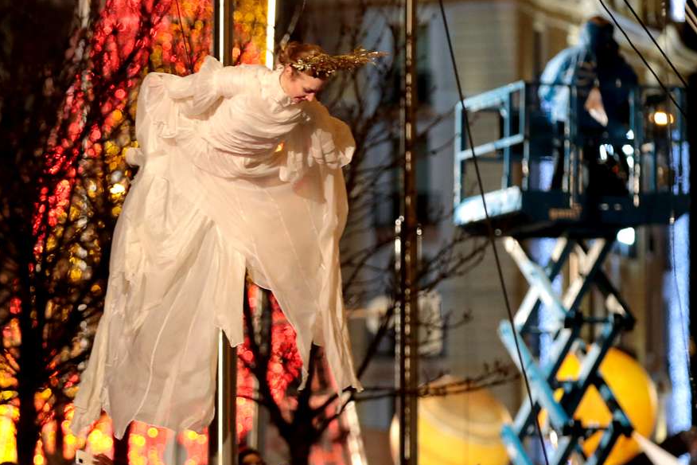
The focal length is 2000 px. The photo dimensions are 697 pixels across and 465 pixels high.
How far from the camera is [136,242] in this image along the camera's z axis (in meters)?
10.3

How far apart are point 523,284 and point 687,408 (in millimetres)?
4335

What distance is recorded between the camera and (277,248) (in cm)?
1022

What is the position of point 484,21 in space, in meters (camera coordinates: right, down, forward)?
(2.74, -4.23, 40.55)

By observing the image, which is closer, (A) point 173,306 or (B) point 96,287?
(A) point 173,306

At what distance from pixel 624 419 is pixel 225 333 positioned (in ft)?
53.1

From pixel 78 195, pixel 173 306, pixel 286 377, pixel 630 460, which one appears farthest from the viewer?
pixel 630 460

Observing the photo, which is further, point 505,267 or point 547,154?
point 505,267

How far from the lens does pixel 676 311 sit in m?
41.5

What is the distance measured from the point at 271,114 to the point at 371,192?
72.7 feet

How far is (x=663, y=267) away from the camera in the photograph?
139ft

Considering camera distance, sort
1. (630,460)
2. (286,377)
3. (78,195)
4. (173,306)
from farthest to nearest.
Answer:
(630,460) → (286,377) → (78,195) → (173,306)

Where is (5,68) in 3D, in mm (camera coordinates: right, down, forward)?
(-3584, -1708, 20872)

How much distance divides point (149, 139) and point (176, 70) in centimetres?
955

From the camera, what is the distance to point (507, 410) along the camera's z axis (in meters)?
36.4

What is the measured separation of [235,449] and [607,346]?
14951mm

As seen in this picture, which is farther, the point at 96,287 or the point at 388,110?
the point at 388,110

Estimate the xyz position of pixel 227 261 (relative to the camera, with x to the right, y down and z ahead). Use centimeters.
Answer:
(-62, 15, 1024)

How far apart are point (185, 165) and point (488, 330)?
2858cm

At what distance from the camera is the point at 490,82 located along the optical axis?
40367 millimetres

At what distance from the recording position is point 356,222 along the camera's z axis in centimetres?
2948

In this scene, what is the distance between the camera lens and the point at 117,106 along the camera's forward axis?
20.0 meters

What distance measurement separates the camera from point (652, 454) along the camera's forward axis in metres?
23.8
